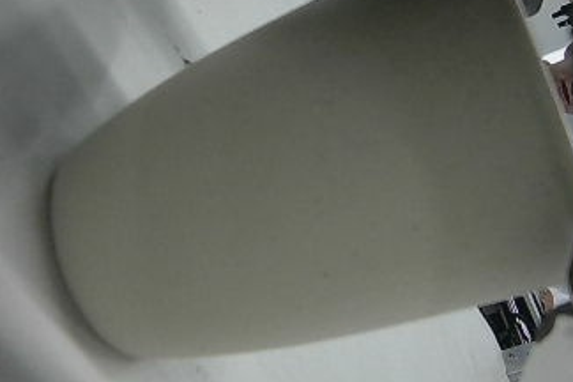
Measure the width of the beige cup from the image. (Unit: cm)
6.1 centimeters.
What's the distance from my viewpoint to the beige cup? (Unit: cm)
13.9 centimeters.
